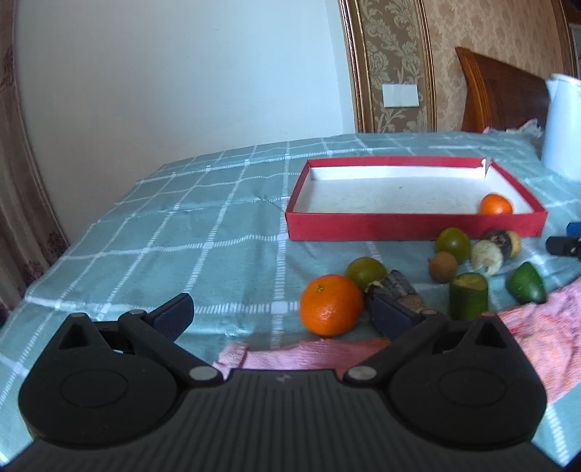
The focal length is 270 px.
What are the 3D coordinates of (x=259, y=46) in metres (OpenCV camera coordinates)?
(-0.081, -0.626, 0.771)

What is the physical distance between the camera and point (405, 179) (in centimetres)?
38.6

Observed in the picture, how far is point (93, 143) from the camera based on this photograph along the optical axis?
30.05 inches

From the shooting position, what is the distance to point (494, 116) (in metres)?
0.915

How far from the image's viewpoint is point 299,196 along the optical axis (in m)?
0.350

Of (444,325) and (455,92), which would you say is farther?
(455,92)

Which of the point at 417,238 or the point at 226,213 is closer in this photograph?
the point at 417,238

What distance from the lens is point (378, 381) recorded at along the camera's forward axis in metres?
0.058

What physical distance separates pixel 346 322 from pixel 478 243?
147 mm

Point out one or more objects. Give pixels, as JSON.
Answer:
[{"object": "green wedge", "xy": [526, 282]}]

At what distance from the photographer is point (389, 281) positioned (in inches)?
6.81

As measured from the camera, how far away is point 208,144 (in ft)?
2.910

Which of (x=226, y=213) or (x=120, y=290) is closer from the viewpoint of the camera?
(x=120, y=290)

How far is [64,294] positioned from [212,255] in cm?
20.5

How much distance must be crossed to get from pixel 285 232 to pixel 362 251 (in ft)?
0.302

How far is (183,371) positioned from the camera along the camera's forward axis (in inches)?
2.37

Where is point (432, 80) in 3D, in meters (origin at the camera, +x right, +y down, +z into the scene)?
(0.622, -0.624, 0.875)

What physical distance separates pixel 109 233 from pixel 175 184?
0.200 metres
